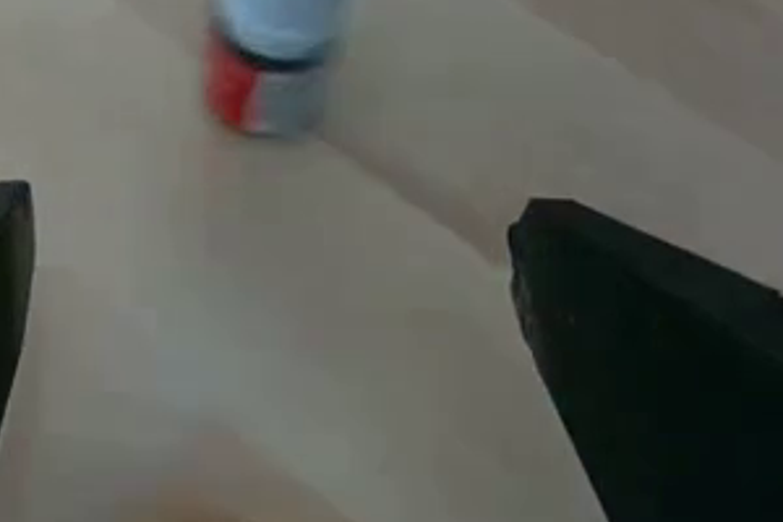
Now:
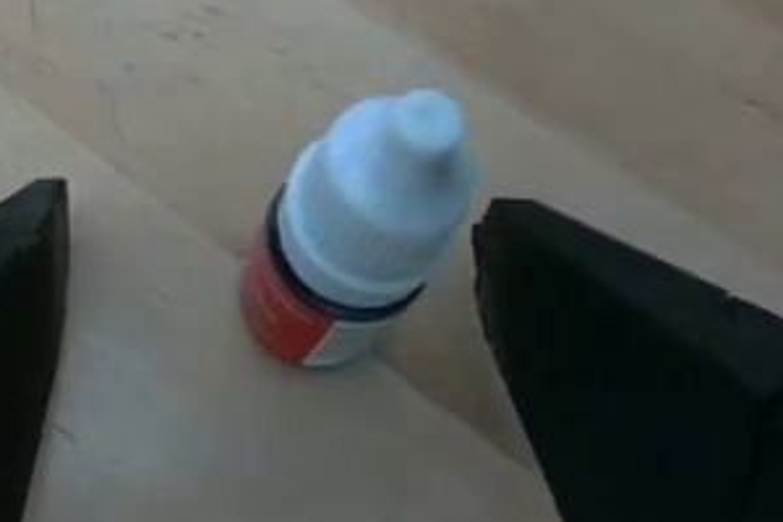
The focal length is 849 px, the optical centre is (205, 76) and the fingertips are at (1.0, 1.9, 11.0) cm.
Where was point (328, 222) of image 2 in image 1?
out of view
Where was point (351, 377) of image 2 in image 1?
[300, 147]
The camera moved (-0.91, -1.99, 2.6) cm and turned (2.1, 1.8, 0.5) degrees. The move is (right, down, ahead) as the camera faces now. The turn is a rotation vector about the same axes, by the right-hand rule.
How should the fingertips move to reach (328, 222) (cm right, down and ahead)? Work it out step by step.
Same point in image 1: out of view, so can't triangulate
Depth by eye: about 7.5 cm
Right of the camera = (x - centre x) * depth / focal length = (328 - 205) * 7.5 / 849 = 1.1 cm
Down from the camera = (y - centre y) * depth / focal length = (222 - 76) * 7.5 / 849 = 1.3 cm
From the fingertips = (right, down, depth) - fingertips = (1.1, 1.3, 7.5) - (1.0, 1.9, 11.0) = (0.1, -0.6, -3.5) cm
Between the fingers? maybe
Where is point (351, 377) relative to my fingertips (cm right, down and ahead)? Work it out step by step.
Same point in image 1: (300, 147)
Lens distortion: small
With the camera's turn undone = (300, 147) rotated by (-2.1, -1.8, -0.5) degrees = (274, 177)
Parallax in y = 177 - 377 = -200 px
Pixels from centre = 177 - 76 = 101 px
Depth = (focal length * move down - pixels from centre * move ahead) / parallax = (849 * (-1.99) - 101 * 2.6) / (-200) = (-1689.51 - 262.6) / (-200) = -1952.11 / (-200) = 9.8 cm
Right of the camera = (x - centre x) * depth / focal length = (351 - 205) * 9.8 / 849 = 1.7 cm
Down from the camera = (y - centre y) * depth / focal length = (377 - 76) * 9.8 / 849 = 3.5 cm
From the fingertips = (right, down, depth) - fingertips = (1.7, 3.5, 9.8) - (1.0, 1.9, 11.0) = (0.7, 1.6, -1.2) cm
Between the fingers? maybe
